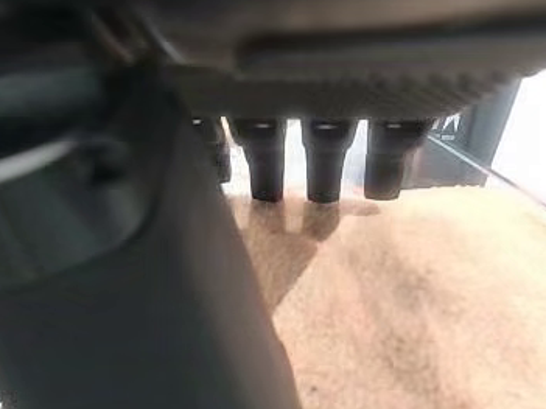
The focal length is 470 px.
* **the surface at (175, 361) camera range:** 5.5 centimeters
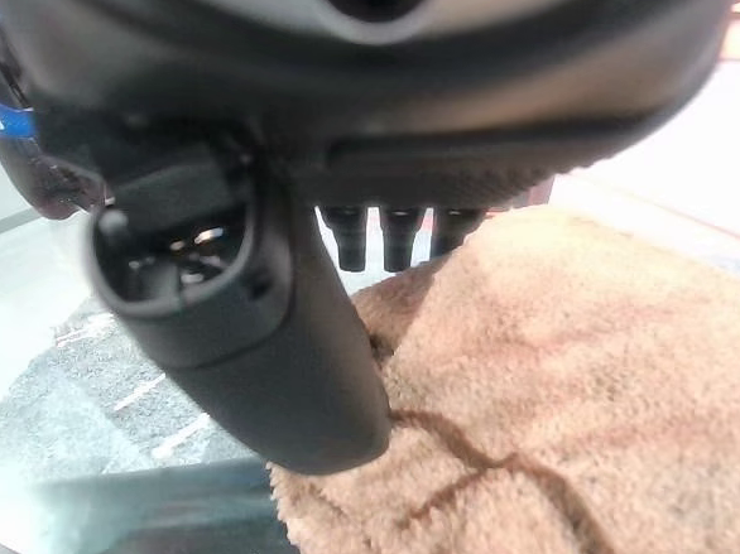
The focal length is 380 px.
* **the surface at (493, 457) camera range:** 8.8 centimeters
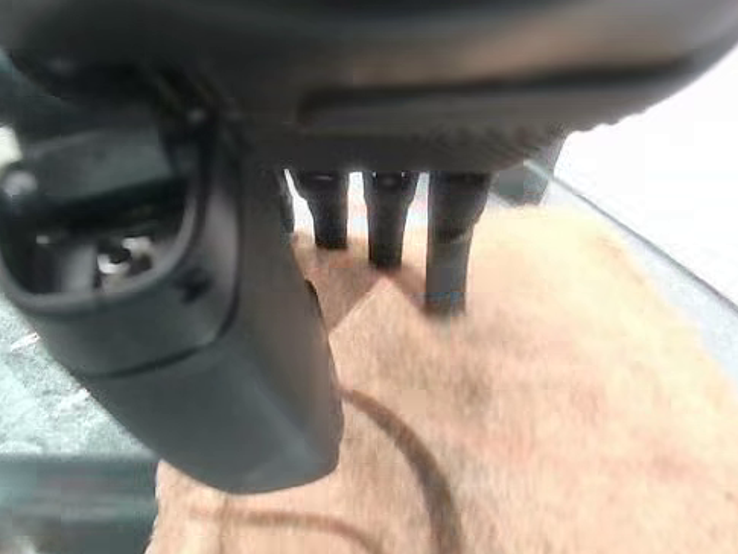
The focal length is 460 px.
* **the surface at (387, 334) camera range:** 15.6 centimeters
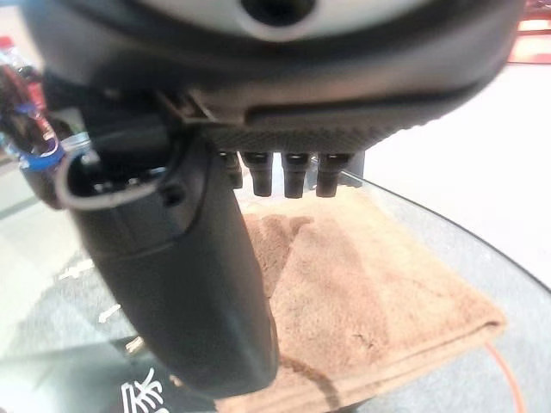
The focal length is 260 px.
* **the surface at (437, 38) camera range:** 4.4 centimeters
